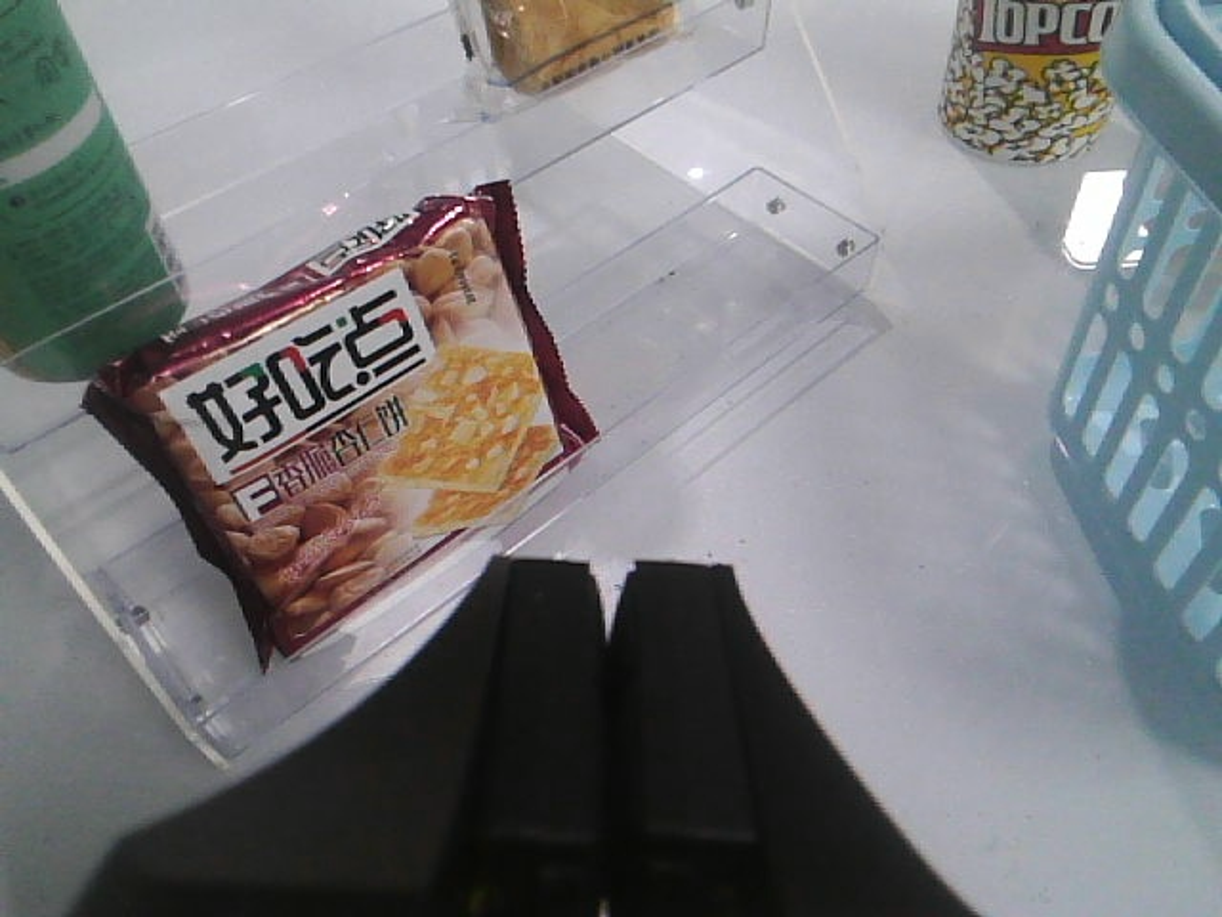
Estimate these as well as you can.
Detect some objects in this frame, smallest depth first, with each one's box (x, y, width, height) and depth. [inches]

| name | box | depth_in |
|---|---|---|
| green container | [0, 0, 185, 380] | 10.8 |
| red snack packet | [84, 181, 514, 484] | 11.7 |
| light blue plastic basket | [1052, 0, 170, 688] | 12.6 |
| clear acrylic tray | [0, 0, 878, 762] | 18.2 |
| patterned can | [939, 0, 182, 162] | 19.0 |

